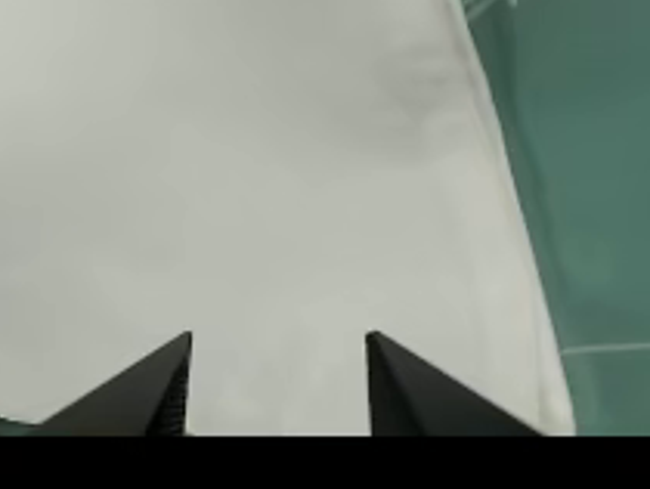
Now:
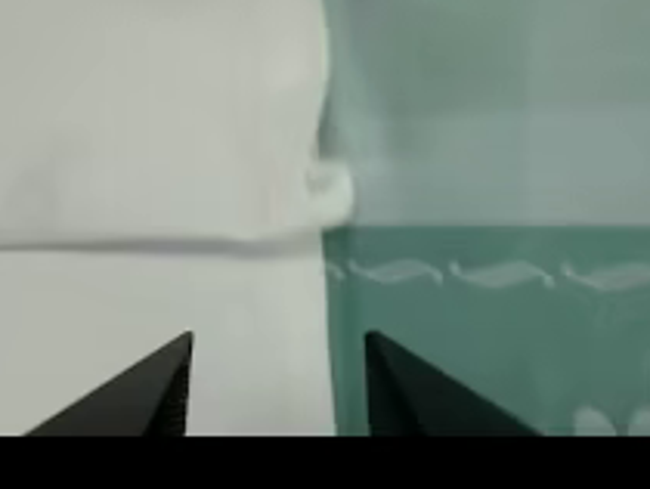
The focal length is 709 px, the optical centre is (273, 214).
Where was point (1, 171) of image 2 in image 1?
[156, 16]
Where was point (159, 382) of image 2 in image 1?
on the gripper
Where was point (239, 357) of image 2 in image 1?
[403, 185]
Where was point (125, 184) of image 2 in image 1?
out of view
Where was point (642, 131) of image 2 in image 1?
out of view
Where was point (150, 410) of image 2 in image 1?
on the gripper
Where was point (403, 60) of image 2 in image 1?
out of view
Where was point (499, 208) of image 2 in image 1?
out of view
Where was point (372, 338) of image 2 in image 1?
on the gripper
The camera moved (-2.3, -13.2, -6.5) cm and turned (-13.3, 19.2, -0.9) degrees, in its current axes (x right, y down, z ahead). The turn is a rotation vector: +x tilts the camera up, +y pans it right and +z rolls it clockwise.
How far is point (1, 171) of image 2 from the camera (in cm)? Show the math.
In image 1: (156, 16)
Lens distortion: small
With the camera's turn undone = (156, 16) rotated by (13.3, -19.2, 0.9) degrees = (-138, -225)
Parallax in y = -225 - 171 = -396 px
Pixels from centre = -225 - 214 = -439 px
Depth = (focal length * move down - pixels from centre * move ahead) / parallax = (709 * (-13.2) - (-439) * (-6.5)) / (-396) = (-9358.8 - 2853.5) / (-396) = -12212.3 / (-396) = 30.8 cm
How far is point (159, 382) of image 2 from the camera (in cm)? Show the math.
In image 1: it moves with the camera, so can't triangulate
Estimated depth ~ 15.7 cm
